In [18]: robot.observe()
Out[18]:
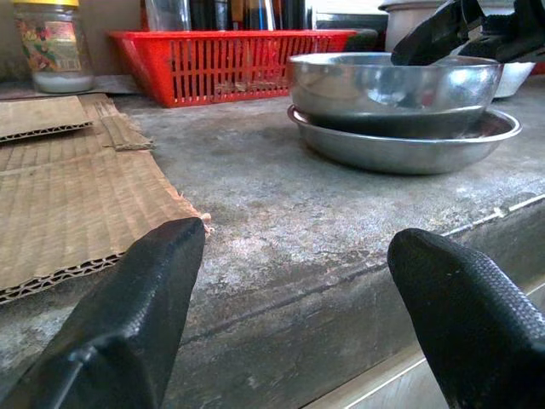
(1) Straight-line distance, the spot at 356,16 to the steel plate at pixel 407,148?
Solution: 0.672 meters
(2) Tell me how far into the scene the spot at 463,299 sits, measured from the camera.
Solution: 0.069 meters
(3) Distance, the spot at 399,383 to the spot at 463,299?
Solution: 0.174 meters
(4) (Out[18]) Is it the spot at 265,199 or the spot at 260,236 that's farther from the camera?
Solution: the spot at 265,199
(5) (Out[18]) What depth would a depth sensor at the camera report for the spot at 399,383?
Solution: 0.212 meters
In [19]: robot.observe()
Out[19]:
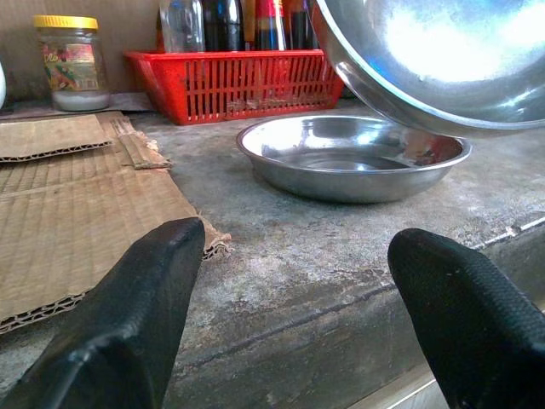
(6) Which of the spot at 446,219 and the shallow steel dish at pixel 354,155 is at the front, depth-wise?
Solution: the spot at 446,219
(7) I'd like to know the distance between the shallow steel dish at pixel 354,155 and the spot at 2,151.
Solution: 0.294 meters
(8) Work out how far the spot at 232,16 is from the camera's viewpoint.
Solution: 0.449 meters
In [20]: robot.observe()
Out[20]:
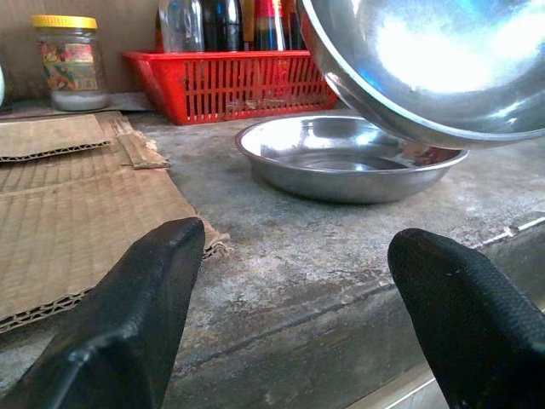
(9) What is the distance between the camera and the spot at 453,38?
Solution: 0.180 meters
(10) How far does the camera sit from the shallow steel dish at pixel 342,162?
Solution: 0.288 meters
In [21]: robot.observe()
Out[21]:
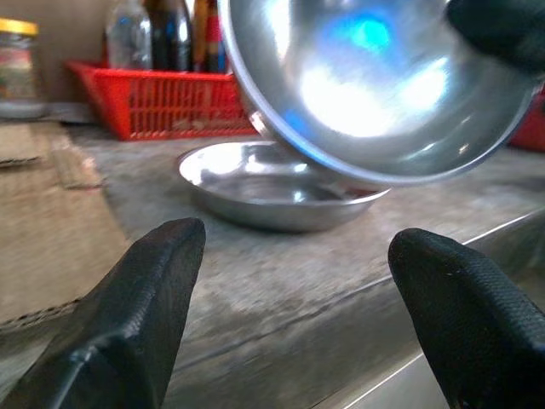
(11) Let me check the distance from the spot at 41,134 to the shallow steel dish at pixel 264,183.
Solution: 0.273 meters
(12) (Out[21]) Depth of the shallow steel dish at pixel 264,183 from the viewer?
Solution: 0.311 meters
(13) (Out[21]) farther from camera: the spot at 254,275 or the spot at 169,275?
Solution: the spot at 254,275
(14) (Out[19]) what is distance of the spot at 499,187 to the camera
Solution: 0.249 meters
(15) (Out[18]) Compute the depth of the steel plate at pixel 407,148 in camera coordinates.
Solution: 0.201 meters
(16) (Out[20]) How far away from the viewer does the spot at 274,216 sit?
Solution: 0.203 meters
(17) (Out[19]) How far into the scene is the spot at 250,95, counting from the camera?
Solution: 0.452 meters
